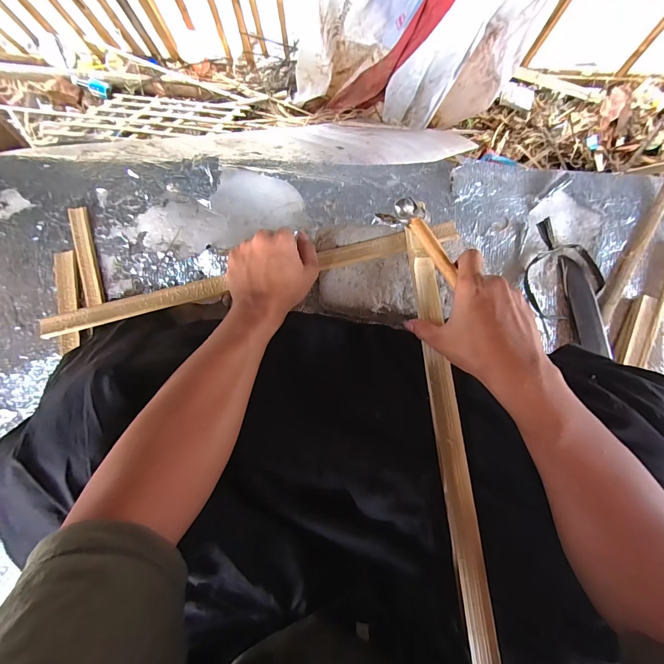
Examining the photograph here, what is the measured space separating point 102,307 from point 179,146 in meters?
0.415

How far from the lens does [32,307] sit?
0.489 meters

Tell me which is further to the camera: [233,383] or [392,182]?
[392,182]

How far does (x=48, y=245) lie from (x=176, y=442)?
428 millimetres

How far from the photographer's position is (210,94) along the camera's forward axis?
114.6cm

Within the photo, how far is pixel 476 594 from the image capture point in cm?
30.6

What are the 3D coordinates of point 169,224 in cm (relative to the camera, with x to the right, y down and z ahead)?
(-23.8, -15.8, 49.0)

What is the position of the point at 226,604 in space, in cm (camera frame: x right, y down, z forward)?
(-9.6, 24.9, 30.6)

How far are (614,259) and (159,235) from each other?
0.684 metres

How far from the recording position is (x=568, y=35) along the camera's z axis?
1.186 meters

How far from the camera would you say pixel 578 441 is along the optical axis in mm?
258

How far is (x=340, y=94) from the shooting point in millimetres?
1007

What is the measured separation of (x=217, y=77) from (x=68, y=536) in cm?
139.5

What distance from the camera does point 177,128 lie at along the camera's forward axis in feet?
3.449

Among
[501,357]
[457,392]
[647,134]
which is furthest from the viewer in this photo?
[647,134]

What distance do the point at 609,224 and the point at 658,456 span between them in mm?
393

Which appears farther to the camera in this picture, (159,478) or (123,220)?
(123,220)

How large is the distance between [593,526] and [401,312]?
267mm

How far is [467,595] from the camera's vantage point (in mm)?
306

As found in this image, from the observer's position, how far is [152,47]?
1.138m

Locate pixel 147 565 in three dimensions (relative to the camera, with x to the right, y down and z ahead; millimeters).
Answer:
(-115, 146, 210)

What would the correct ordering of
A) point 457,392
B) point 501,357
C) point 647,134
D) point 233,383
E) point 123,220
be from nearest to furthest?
point 501,357, point 233,383, point 457,392, point 123,220, point 647,134
